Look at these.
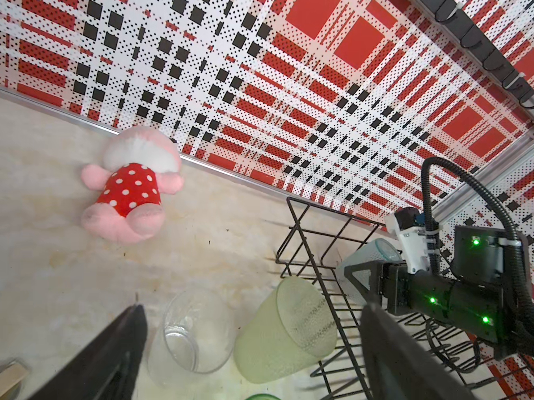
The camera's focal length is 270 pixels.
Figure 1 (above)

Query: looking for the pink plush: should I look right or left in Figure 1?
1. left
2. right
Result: 1.
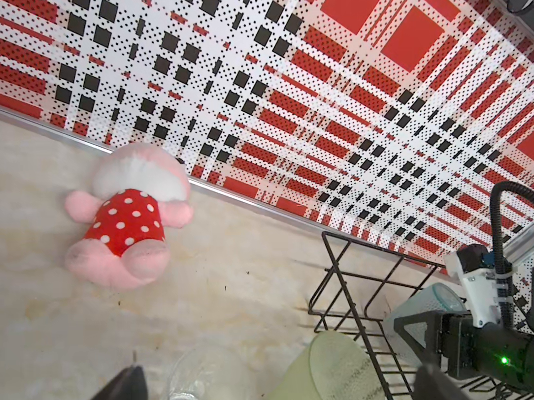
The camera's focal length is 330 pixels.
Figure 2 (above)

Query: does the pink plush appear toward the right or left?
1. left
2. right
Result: 1.
